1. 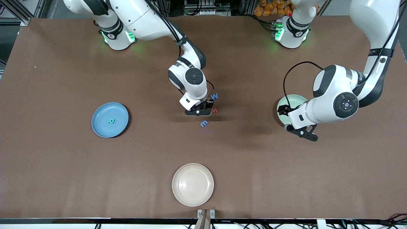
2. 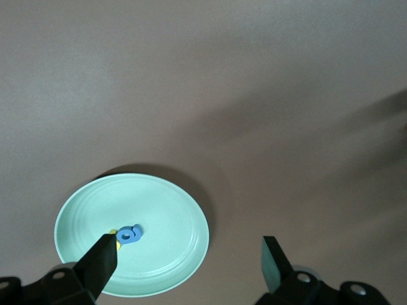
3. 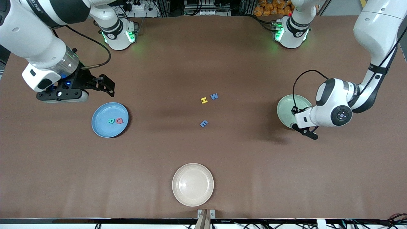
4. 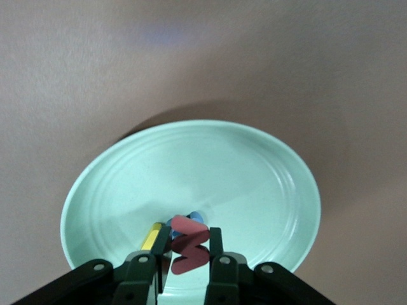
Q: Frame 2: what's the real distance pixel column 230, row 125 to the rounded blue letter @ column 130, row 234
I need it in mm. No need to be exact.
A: Around 202 mm
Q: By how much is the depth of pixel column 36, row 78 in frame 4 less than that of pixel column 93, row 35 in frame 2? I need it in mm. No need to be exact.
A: 112 mm
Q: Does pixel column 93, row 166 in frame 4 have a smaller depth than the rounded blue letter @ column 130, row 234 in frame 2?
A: Yes
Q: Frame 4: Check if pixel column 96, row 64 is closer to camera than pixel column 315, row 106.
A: Yes
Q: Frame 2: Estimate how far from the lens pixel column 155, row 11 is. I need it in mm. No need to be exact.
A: Around 264 mm
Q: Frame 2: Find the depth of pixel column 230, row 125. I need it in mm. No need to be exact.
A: Around 316 mm
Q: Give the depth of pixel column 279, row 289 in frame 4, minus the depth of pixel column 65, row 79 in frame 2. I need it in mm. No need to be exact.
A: -180 mm
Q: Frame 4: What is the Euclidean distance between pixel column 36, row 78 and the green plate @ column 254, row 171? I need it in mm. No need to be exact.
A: Around 162 mm
